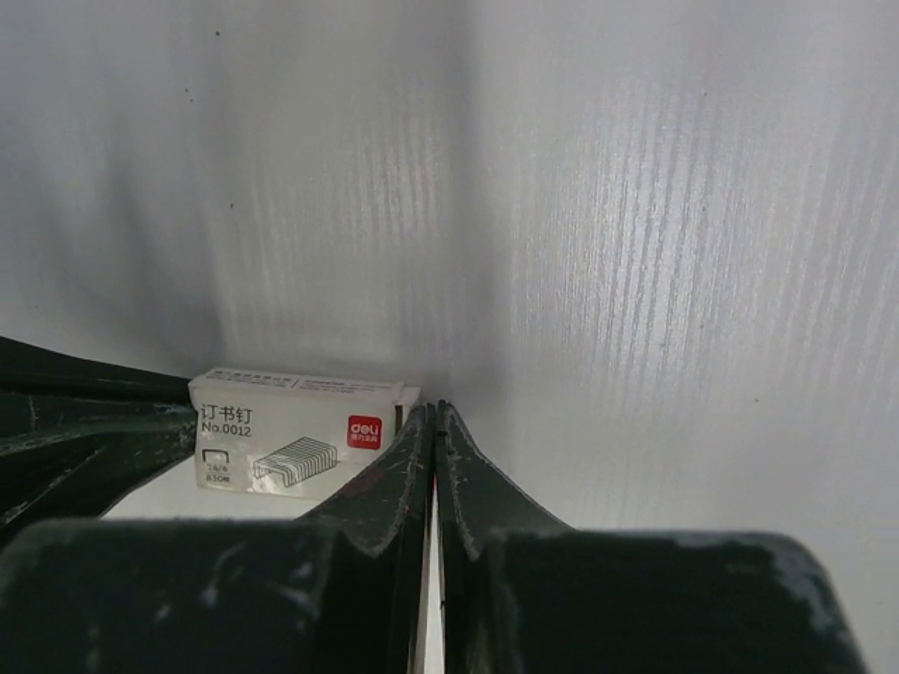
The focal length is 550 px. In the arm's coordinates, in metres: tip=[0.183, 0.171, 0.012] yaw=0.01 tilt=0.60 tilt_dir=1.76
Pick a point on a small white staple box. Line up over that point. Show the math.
Small white staple box: at (276, 434)
Where the gripper would land: (436, 412)
Offset right in the image ≈ -0.038 m
Offset up in the image ≈ -0.001 m
Image right, in the arm's axes = (cos(yaw), sin(yaw)) = (cos(0.01), sin(0.01)) = (1.000, 0.010)
Image up, in the arm's axes = (-sin(yaw), cos(yaw)) = (-0.010, 1.000)
Move = offset right * image right + offset up * image up = -0.038 * (1.000, 0.010) + (-0.001) * (-0.010, 1.000) = (-0.038, -0.001) m
Goal = tip + move = (0.183, 0.171) + (-0.038, -0.001) = (0.145, 0.170) m
Length of the move = sqrt((-0.038)^2 + (-0.001)^2) = 0.038 m
Lined up already (within 0.02 m)? 0.038 >= 0.02, so no
